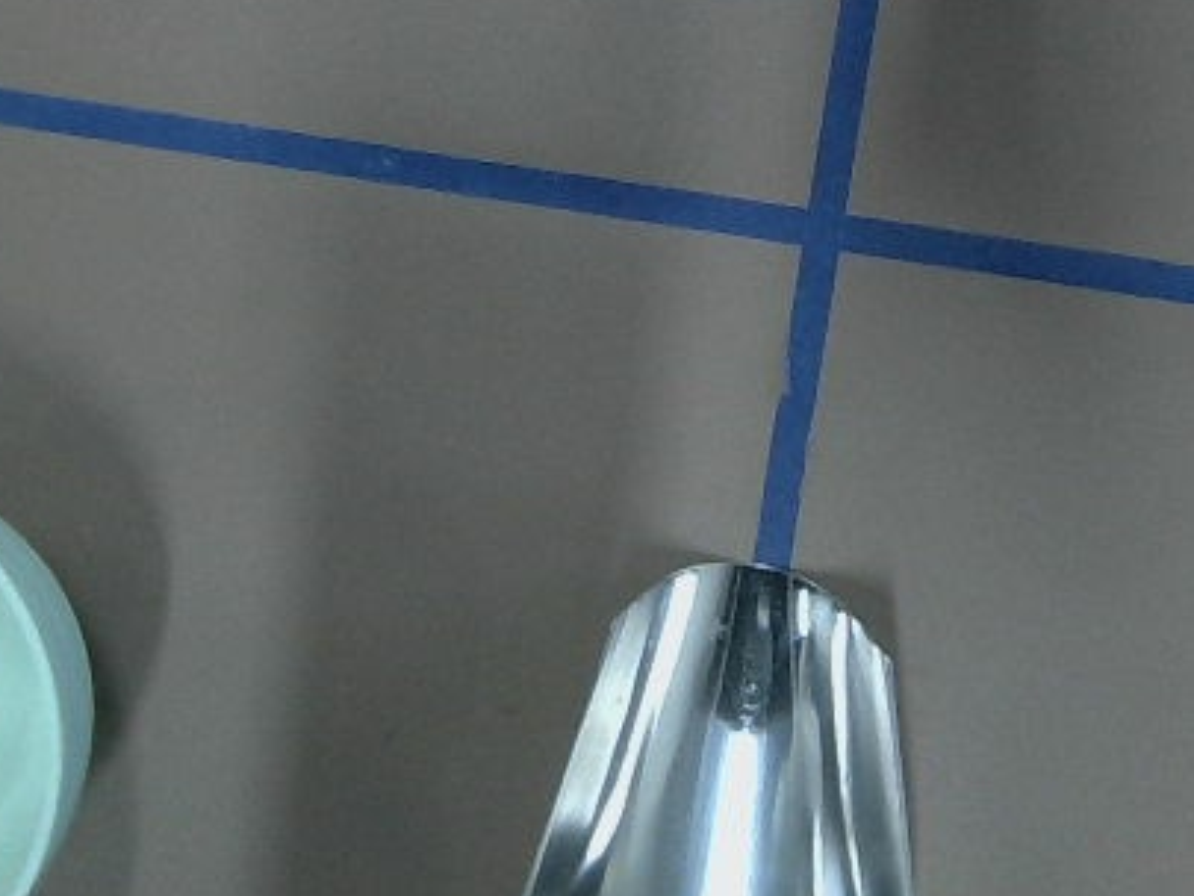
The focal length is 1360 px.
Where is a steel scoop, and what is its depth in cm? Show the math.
Position in the image: (726, 835)
Edge pixels: (570, 766), (900, 766)
Apparent span = 900 - 570 = 330 px
True span ≈ 8.3 cm
Depth = focal length * true span / apparent span = 1360 * 8.3 / 330 = 34.2 cm
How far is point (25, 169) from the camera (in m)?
0.376
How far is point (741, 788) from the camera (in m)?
0.334
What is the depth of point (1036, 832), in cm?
35.3
